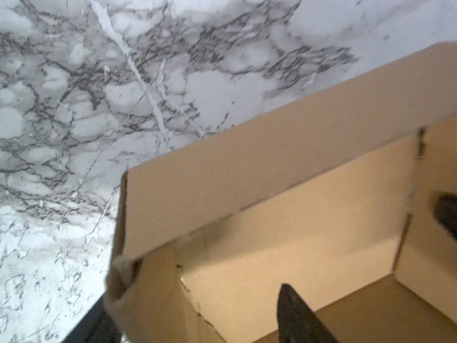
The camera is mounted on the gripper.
Q: From the fingertips, how far forward (along the gripper axis) is the paper box seen at (213,246)? (in m)
A: 0.033 meters
